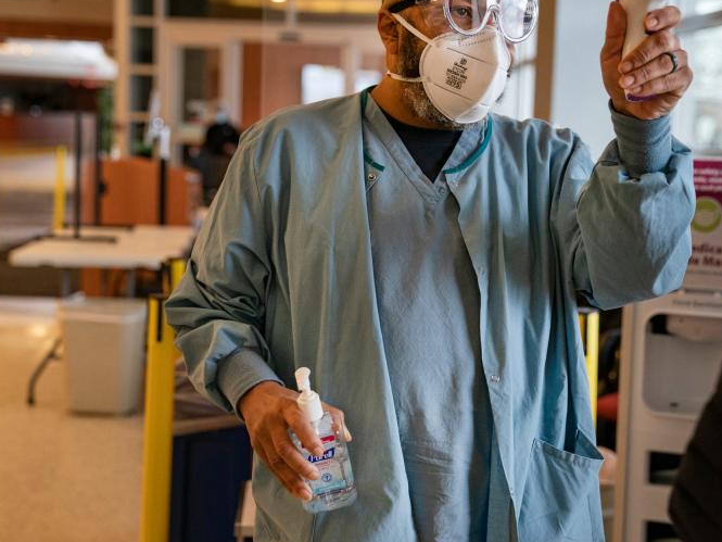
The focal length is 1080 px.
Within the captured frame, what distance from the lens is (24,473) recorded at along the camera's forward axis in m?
4.81

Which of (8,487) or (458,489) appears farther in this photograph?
(8,487)

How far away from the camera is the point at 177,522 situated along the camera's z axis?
10.2 ft

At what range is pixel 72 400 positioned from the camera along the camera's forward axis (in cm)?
573

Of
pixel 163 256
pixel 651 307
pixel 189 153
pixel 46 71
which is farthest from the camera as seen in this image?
pixel 46 71

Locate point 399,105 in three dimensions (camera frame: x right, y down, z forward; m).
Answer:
(0.06, -0.26, 1.69)

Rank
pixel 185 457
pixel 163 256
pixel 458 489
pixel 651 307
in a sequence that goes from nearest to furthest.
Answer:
pixel 458 489 → pixel 651 307 → pixel 185 457 → pixel 163 256

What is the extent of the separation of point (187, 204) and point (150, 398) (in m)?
5.15

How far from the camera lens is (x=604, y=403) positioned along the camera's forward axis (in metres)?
3.59

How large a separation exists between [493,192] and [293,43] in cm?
1202

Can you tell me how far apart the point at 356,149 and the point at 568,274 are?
37cm

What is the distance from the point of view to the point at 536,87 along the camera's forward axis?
4136 mm

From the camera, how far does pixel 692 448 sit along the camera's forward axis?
99 cm

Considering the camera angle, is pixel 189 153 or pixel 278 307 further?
pixel 189 153

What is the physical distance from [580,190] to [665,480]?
1.23 m

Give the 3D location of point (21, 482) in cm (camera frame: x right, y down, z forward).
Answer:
(-145, 90, 469)

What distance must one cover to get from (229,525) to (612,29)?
2.18m

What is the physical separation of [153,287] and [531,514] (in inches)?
290

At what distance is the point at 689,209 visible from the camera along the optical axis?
4.57 feet

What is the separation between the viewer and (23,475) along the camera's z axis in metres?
4.79

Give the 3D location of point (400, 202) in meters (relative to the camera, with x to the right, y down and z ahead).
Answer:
(0.06, -0.10, 1.60)

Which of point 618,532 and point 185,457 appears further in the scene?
point 185,457

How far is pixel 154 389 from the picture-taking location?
2984 mm
